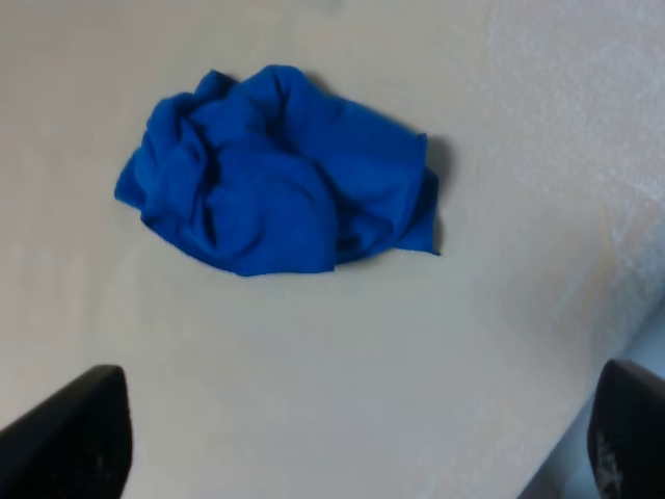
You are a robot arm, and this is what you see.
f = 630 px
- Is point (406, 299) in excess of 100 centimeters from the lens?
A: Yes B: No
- B: No
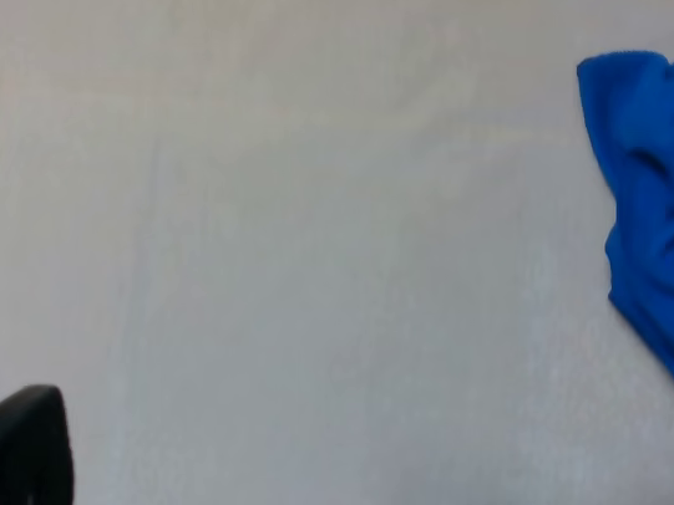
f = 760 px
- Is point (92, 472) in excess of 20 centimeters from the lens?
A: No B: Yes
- B: Yes
